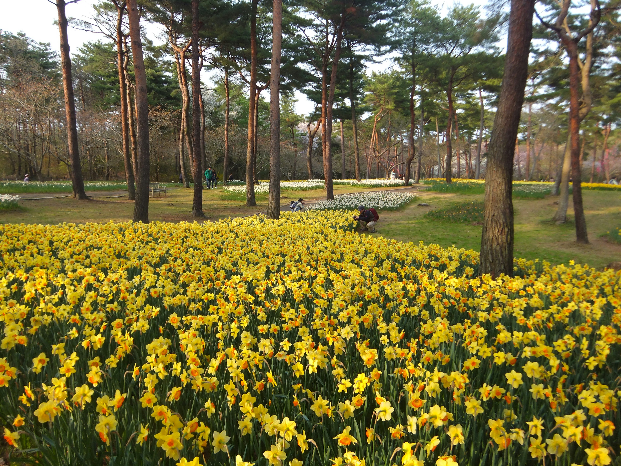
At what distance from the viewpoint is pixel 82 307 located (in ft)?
8.46

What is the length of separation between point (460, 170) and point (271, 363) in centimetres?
8422

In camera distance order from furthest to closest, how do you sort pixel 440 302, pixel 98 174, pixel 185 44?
1. pixel 98 174
2. pixel 185 44
3. pixel 440 302

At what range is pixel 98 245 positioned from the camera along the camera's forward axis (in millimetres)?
5410

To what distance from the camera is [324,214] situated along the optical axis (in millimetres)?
10922

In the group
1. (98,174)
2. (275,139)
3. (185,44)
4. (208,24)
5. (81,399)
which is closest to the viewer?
(81,399)

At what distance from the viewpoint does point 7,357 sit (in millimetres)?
2166

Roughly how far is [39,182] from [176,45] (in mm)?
16127

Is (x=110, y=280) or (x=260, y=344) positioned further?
(x=110, y=280)

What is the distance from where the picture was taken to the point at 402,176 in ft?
108

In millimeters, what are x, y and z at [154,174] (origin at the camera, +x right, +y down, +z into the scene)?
(-19642, -7395, 39969)

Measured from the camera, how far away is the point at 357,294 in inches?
131

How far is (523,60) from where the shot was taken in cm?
468

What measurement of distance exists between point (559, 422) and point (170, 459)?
5.91 feet

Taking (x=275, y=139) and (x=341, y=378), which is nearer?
(x=341, y=378)

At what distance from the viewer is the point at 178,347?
2480 mm

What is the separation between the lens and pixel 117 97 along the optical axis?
32.5 metres

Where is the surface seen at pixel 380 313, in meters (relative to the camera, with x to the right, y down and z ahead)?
(0.59, 0.68, 2.70)

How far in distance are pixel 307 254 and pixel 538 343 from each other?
3250 mm

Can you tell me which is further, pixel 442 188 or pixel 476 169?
pixel 476 169

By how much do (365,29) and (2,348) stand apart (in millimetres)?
18550

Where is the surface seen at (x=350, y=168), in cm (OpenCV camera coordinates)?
(730, -1187, 5866)

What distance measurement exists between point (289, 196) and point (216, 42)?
30.6 feet
